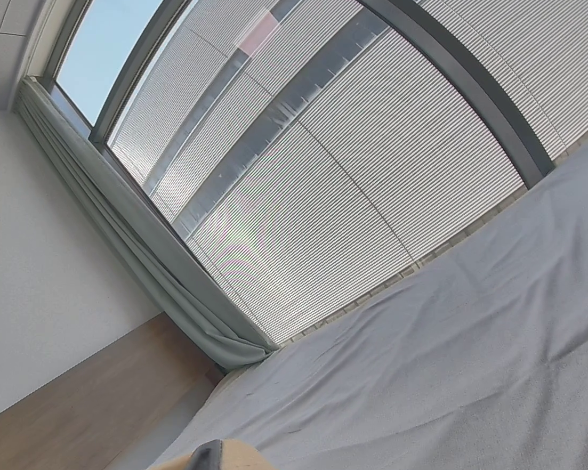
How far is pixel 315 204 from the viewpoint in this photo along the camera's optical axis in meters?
1.153

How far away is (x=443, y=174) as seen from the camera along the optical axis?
1.022 metres

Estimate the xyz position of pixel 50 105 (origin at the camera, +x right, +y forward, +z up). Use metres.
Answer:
(-1.465, 1.302, 0.943)

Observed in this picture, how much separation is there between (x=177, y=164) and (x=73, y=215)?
68.0 cm

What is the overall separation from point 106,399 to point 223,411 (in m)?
0.477

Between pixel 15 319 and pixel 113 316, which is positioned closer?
pixel 15 319

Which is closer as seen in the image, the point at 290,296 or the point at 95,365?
the point at 95,365

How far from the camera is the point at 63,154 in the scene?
127.5 cm

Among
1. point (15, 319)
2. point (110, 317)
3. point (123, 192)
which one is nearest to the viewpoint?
point (15, 319)

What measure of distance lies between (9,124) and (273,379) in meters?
2.403

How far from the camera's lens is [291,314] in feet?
4.040

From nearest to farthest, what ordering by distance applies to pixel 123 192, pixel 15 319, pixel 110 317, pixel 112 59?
pixel 15 319 → pixel 110 317 → pixel 123 192 → pixel 112 59

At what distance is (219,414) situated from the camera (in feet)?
2.612

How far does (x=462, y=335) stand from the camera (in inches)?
18.09

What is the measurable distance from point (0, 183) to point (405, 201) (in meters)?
2.001

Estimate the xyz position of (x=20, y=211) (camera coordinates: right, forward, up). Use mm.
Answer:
(-1378, 1003, 211)

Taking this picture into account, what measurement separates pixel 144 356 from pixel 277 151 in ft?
3.519

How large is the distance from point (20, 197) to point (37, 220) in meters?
0.199

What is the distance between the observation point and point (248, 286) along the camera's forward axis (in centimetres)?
127.3

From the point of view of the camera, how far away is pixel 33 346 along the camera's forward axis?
0.687 meters

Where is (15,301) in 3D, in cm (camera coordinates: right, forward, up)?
(-111.8, 73.1, -21.3)

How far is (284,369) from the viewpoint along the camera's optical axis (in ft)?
2.893

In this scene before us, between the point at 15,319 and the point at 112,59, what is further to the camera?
the point at 112,59
